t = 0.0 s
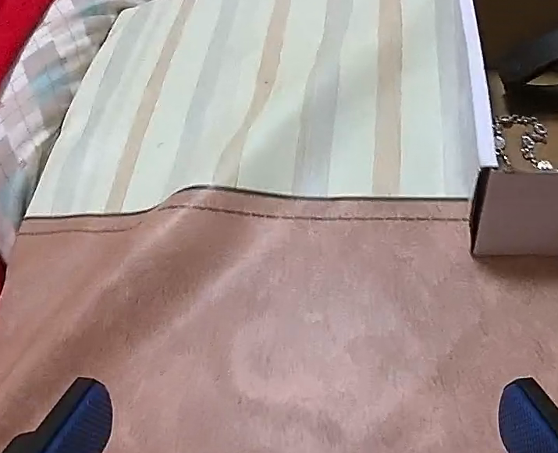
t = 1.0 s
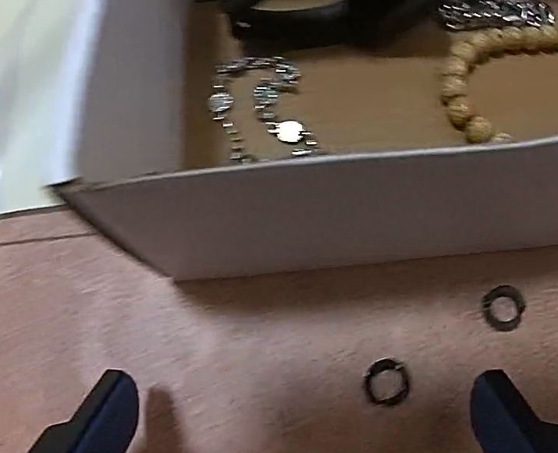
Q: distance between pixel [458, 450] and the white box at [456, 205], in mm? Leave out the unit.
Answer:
73
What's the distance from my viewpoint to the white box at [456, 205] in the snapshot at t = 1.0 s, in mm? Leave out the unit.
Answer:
95
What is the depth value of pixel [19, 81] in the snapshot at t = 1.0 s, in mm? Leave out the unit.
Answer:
171
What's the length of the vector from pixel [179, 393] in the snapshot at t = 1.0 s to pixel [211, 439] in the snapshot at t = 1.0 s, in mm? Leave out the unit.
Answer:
16
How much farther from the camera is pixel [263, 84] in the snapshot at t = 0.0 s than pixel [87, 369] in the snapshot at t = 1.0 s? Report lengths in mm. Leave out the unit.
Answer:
151
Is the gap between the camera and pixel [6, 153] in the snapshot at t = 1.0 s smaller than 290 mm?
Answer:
Yes
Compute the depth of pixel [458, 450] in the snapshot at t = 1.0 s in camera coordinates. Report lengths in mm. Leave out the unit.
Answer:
118
